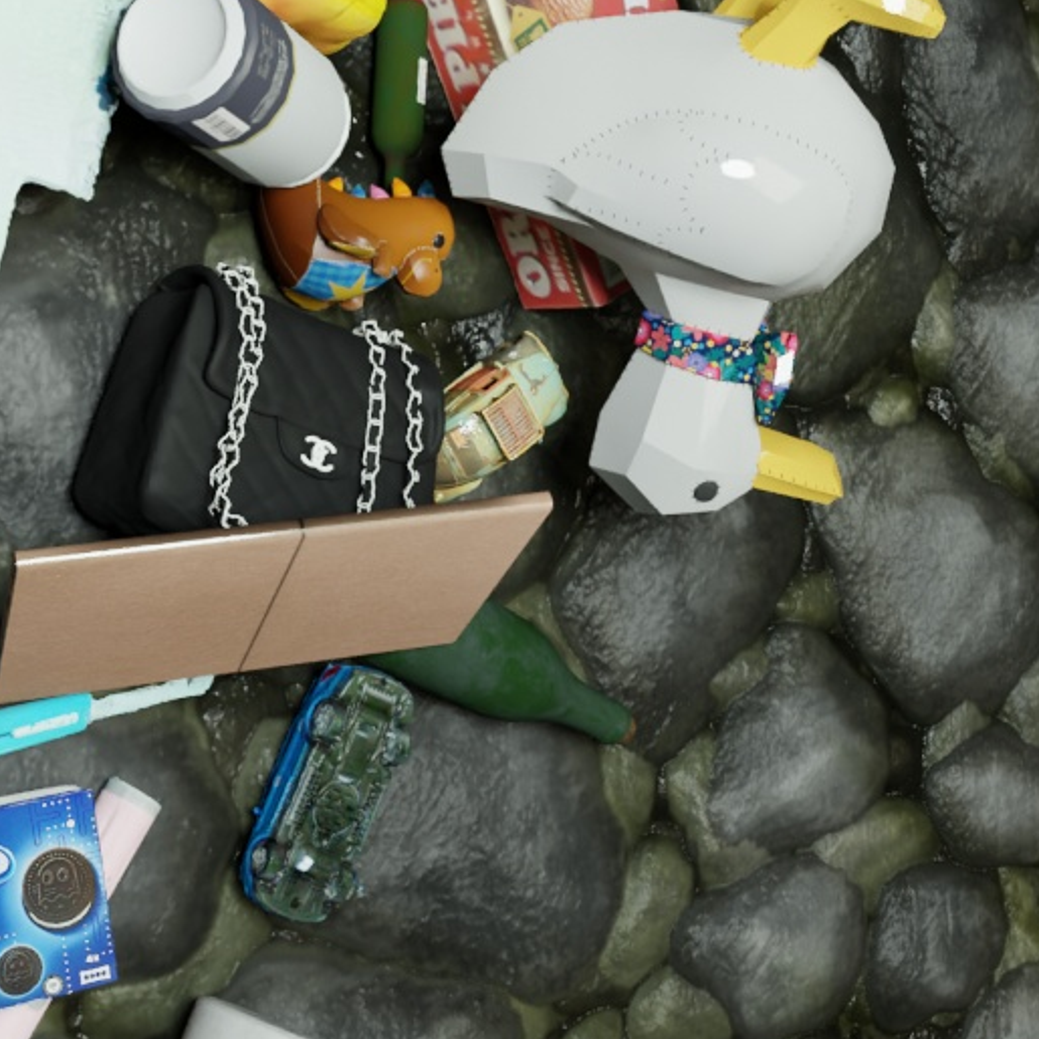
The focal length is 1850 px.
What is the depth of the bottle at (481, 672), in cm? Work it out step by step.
Endpoints: (393, 651), (619, 743)
Actual size ≈ 12.0 cm
Size in pixels = √((619 − 393)² + (743 − 651)²) = 244 px
Depth = focal length × actual size ÷ size in pixels = 1850 × 12.0 ÷ 244 = 91.0 cm
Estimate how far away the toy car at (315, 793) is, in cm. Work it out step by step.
Endpoints: (371, 668), (283, 919)
Actual size ≈ 12.3 cm
Size in pixels = √((371 − 283)² + (919 − 668)²) = 266 px
Depth = focal length × actual size ÷ size in pixels = 1850 × 12.3 ÷ 266 = 85.5 cm
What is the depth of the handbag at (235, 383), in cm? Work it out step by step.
Endpoints: (93, 411), (445, 409)
Actual size ≈ 15.3 cm
Size in pixels = √((445 − 93)² + (411 − 409)²) = 352 px
Depth = focal length × actual size ÷ size in pixels = 1850 × 15.3 ÷ 352 = 80.4 cm
